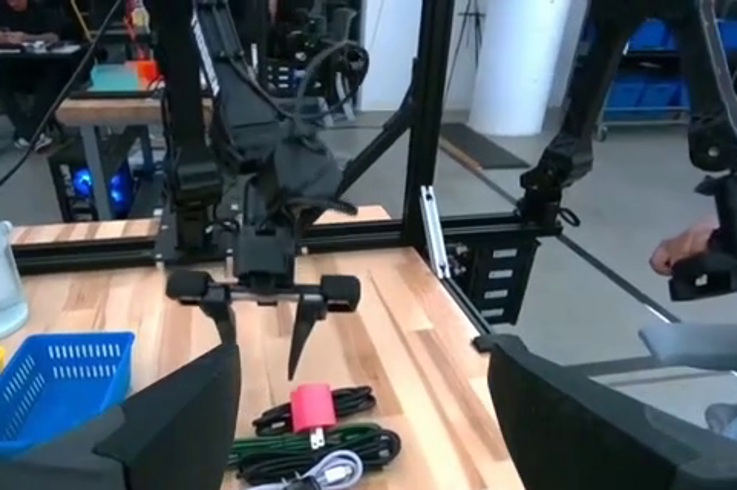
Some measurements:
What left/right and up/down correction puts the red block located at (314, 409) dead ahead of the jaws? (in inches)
left 0.8, then down 8.2

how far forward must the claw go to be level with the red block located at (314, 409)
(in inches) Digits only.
11.3

